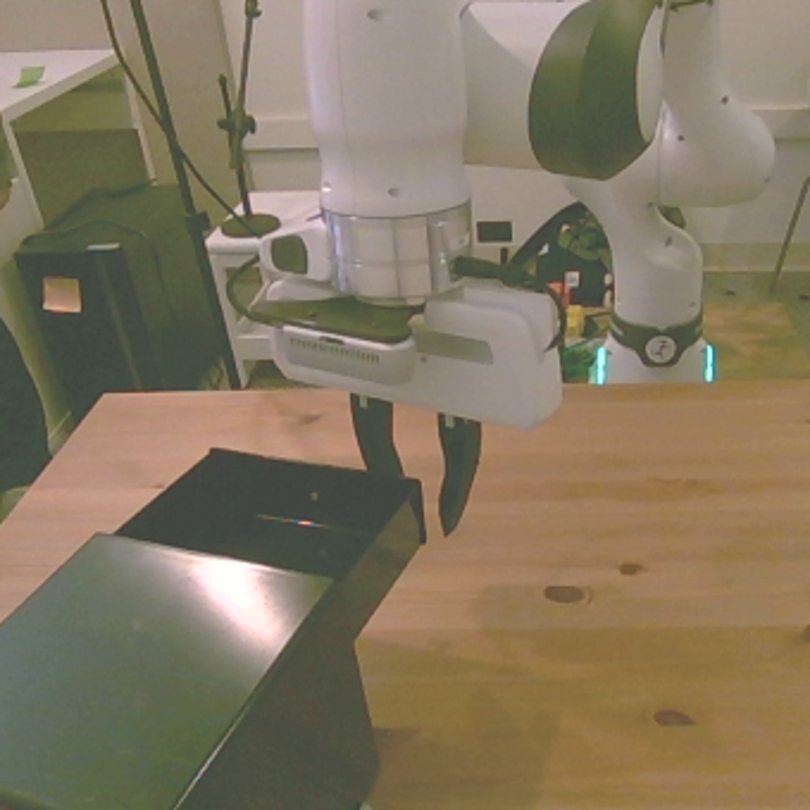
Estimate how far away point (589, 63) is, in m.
0.499
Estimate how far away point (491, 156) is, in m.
0.559
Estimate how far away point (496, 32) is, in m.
0.525
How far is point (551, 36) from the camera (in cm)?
51.2
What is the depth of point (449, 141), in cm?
49.8
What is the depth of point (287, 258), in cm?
55.4
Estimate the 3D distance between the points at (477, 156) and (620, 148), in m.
0.090
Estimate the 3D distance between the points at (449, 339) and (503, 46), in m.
0.165
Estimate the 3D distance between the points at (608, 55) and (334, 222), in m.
0.173
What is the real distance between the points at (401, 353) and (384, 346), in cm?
1.2
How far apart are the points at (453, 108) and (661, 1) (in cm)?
16.0
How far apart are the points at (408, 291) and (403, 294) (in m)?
0.003
